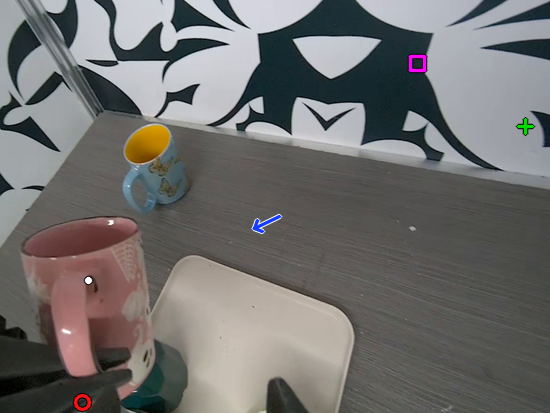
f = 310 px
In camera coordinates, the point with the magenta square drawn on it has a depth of 48.8 centimeters.
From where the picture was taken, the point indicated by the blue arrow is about 52.2 centimeters away.
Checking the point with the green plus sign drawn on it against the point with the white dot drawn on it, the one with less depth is the point with the white dot drawn on it.
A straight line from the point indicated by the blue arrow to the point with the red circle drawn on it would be 38.5 centimeters long.
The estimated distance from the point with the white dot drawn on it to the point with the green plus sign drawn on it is 57.2 centimeters.
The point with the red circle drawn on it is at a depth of 14.9 centimeters.
